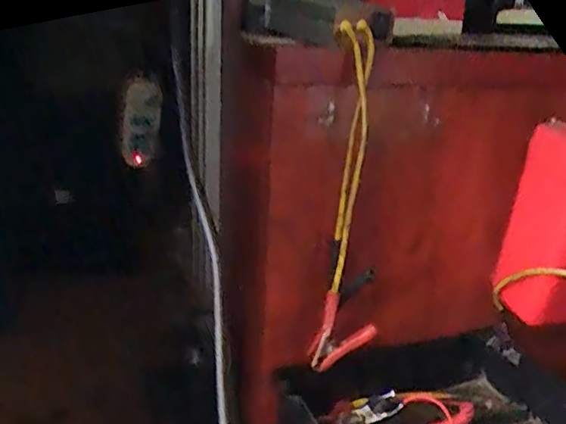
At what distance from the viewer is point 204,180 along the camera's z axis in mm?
843

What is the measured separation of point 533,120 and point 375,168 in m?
0.239

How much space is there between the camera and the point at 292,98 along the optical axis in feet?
1.942

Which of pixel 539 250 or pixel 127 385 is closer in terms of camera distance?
pixel 539 250

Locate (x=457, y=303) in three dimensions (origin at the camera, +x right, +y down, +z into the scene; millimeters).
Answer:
(230, 121, 759)

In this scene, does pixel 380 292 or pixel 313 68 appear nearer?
pixel 313 68

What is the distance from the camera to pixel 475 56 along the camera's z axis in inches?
26.37

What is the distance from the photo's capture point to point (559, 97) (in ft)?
2.373

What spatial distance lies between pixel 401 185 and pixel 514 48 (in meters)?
0.220

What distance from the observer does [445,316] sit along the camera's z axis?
0.760 m

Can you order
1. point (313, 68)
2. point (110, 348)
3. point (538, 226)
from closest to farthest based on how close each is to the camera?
point (313, 68) → point (538, 226) → point (110, 348)

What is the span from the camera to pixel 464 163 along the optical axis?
0.693 meters

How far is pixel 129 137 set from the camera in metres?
1.010

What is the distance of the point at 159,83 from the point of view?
85.0 cm

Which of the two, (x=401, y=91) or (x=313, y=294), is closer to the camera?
(x=401, y=91)

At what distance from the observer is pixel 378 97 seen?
60.6 centimetres

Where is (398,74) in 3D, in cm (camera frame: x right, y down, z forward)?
(12.4, -14.8, 62.0)

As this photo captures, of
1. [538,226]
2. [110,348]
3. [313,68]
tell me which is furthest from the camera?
[110,348]

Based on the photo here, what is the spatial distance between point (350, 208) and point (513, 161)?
0.788 feet

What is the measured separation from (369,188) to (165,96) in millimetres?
386

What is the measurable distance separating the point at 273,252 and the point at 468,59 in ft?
1.035

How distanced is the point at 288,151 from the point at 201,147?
0.821ft

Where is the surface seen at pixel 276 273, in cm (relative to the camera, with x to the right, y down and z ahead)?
(-0.7, 7.0, 65.7)
